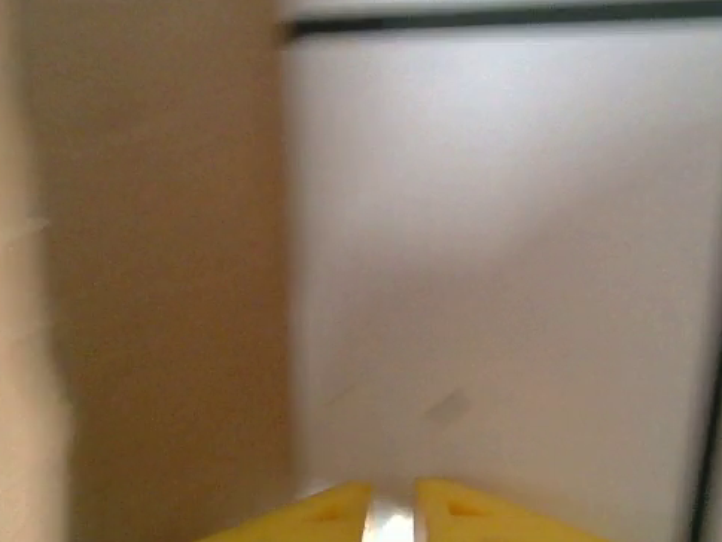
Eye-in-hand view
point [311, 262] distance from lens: 4.0 inches.
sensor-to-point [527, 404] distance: 3.5 inches.
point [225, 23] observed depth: 3.6 inches.
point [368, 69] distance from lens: 3.7 inches.
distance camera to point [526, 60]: 3.3 inches.
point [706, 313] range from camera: 3.0 inches.
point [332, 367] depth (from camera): 4.0 inches.
